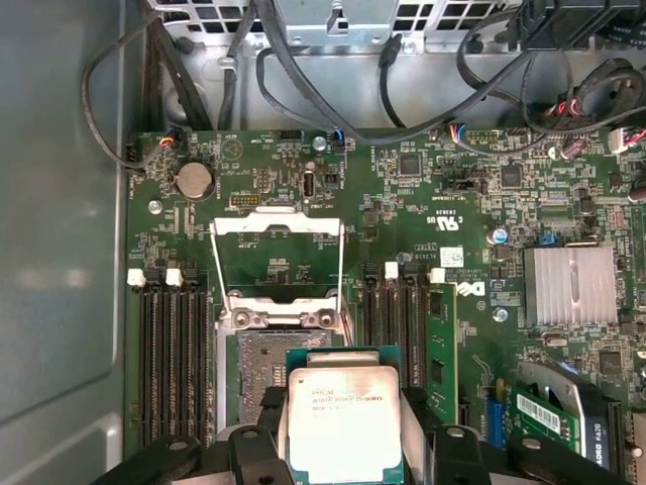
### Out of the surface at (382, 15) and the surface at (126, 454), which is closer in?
the surface at (382, 15)

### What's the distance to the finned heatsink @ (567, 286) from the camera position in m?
0.213 m

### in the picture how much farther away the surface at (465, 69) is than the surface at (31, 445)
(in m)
0.062 m

